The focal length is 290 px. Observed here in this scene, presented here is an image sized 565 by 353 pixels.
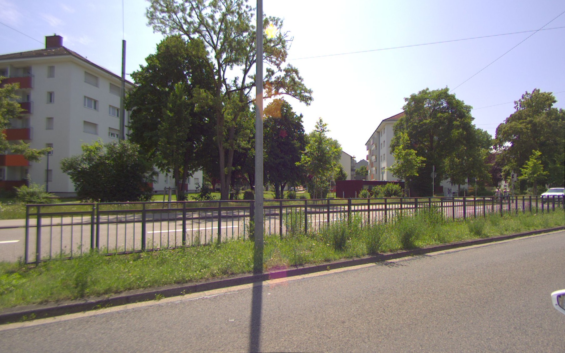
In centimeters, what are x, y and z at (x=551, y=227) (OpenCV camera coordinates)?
(886, 156, 964)

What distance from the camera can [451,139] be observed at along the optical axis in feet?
116

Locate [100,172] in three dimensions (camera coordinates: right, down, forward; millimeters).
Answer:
(-10863, -357, 17084)

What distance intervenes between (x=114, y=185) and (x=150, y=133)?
4.81 m

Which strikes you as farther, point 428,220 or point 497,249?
point 428,220

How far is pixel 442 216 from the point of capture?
375 inches

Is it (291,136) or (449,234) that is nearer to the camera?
(449,234)

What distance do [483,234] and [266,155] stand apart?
20.0 m

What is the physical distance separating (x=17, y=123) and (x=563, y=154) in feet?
270

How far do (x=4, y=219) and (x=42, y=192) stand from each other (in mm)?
6660

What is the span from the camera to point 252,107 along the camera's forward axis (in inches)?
220

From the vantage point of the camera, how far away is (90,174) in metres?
16.9

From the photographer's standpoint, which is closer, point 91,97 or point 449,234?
point 449,234

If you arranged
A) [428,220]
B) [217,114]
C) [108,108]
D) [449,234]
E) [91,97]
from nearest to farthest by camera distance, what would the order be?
[449,234], [428,220], [217,114], [91,97], [108,108]

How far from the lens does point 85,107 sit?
106 feet

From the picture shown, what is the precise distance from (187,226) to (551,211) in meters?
14.8

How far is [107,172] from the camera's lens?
17.3 meters

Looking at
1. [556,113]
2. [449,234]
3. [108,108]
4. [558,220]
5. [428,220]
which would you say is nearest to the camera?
[449,234]

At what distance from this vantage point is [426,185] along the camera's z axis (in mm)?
34865

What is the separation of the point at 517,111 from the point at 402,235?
5495 centimetres

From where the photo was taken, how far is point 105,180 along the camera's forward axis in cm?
1725

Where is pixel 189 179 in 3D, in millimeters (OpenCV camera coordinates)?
(-18284, 99, 55818)

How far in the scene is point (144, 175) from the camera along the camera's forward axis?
64.1 feet
